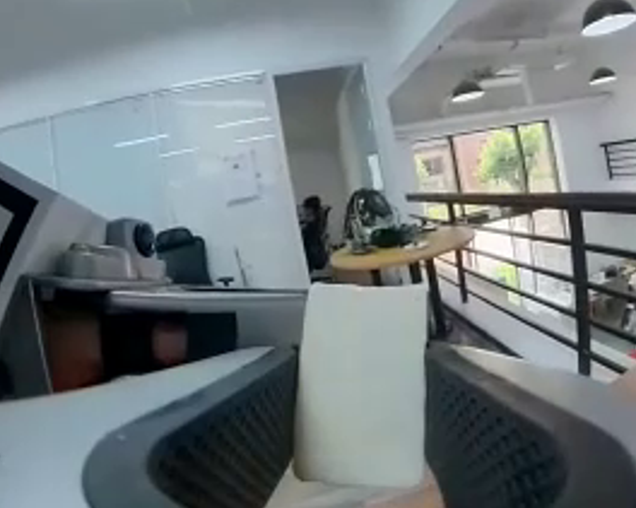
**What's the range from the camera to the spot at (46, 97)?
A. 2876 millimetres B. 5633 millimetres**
A. 2876 millimetres

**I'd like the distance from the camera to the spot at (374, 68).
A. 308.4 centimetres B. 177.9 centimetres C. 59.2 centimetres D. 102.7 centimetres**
A. 308.4 centimetres

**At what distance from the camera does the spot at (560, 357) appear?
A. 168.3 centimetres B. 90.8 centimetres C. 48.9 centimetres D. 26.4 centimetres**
A. 168.3 centimetres

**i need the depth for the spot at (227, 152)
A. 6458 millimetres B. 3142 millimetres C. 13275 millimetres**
B. 3142 millimetres

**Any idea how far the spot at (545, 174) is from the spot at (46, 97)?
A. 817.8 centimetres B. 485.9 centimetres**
A. 817.8 centimetres

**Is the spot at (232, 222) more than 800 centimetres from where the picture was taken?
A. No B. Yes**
A. No

